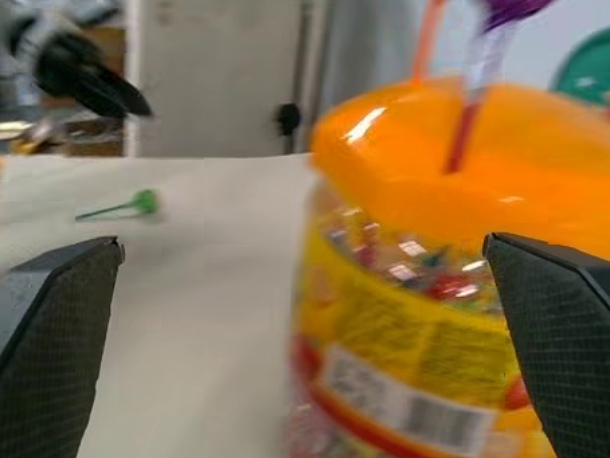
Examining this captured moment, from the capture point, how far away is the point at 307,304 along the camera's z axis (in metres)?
0.24

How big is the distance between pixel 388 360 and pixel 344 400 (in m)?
0.04

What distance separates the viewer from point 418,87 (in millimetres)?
225

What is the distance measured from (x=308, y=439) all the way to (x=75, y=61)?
36.1 centimetres

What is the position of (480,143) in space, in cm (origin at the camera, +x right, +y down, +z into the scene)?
(5.9, -2.9, 17.9)

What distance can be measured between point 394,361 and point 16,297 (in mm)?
160

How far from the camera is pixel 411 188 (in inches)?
7.03

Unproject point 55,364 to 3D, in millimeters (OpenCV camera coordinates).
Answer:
(-34, 19, 71)

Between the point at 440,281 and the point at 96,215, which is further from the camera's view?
the point at 96,215

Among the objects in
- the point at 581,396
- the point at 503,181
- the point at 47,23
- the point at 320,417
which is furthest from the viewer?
the point at 47,23

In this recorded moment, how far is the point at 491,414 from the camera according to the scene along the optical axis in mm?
199

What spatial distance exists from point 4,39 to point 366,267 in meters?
0.40

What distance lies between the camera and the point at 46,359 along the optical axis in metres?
0.07

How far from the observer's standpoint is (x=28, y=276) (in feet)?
0.24

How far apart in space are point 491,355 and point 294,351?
99 millimetres

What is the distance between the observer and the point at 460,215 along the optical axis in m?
0.17

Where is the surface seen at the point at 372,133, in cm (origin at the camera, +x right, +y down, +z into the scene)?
(2.5, -3.6, 20.0)

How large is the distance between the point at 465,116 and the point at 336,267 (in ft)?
0.26

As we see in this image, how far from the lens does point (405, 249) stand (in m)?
0.18

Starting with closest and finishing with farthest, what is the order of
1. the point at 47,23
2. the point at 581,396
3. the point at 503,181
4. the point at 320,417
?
the point at 581,396 → the point at 503,181 → the point at 320,417 → the point at 47,23

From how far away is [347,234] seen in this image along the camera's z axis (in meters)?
0.21

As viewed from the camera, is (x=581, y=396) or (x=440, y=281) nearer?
(x=581, y=396)

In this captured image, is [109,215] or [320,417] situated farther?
[109,215]
